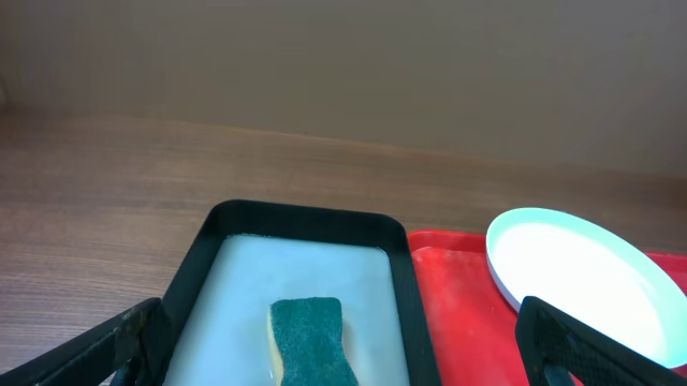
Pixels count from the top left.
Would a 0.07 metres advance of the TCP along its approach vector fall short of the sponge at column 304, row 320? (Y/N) Y
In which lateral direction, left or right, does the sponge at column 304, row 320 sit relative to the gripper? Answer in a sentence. From the hand's current position, the sponge at column 304, row 320 is to the left.
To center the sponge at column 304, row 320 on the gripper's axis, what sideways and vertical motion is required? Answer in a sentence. Aligning the claw with the sponge at column 304, row 320 in the gripper's own frame takes 0.028 metres to the left and 0.118 metres down.
